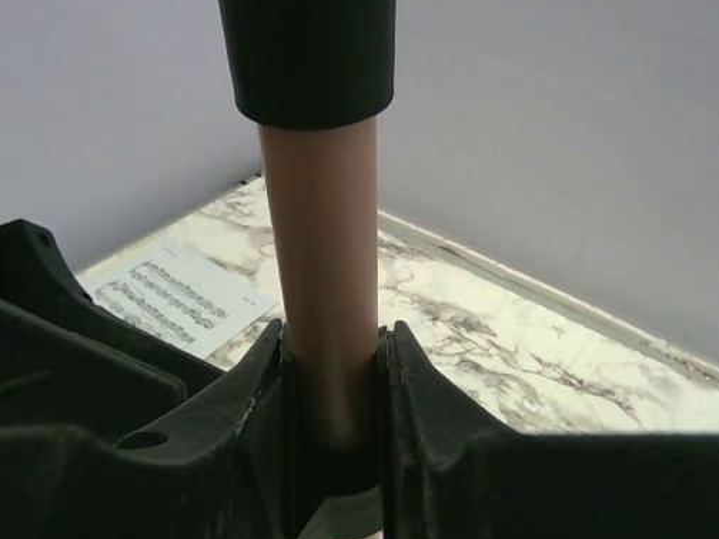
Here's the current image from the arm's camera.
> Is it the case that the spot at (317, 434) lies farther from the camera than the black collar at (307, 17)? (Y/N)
Y
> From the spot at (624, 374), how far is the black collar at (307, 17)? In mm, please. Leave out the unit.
555
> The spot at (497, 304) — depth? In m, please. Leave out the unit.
0.617
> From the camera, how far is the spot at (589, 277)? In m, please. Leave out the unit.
0.604
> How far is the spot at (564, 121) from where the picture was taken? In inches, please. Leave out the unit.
20.9
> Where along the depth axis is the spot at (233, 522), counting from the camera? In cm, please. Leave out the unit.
7.0
